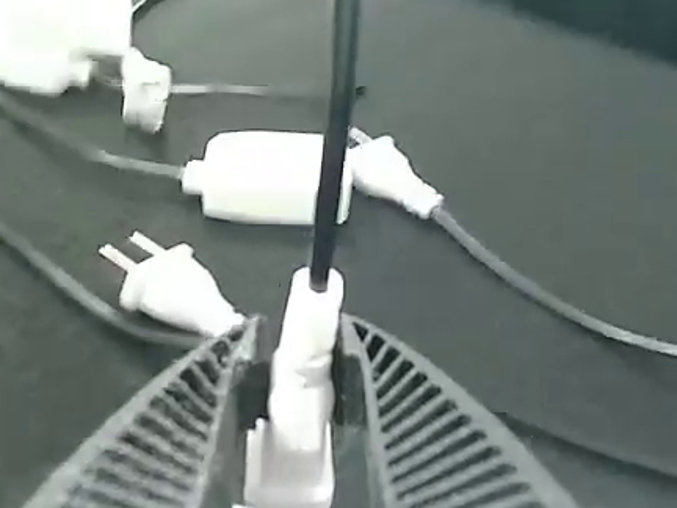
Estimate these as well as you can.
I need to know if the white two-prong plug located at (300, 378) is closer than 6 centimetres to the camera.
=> no
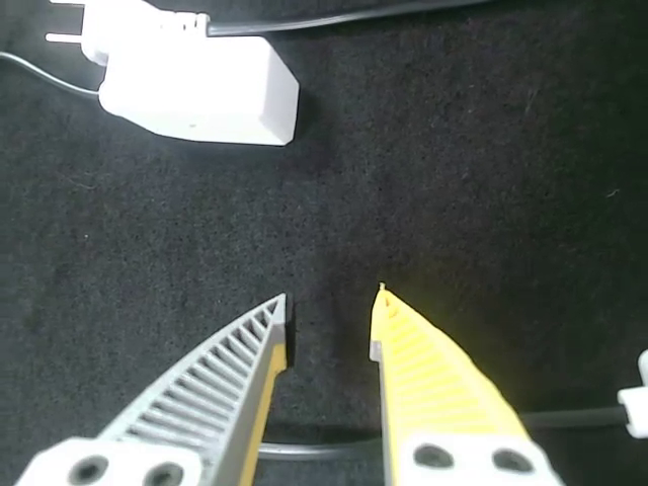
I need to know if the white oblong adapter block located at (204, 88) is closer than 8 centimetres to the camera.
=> no
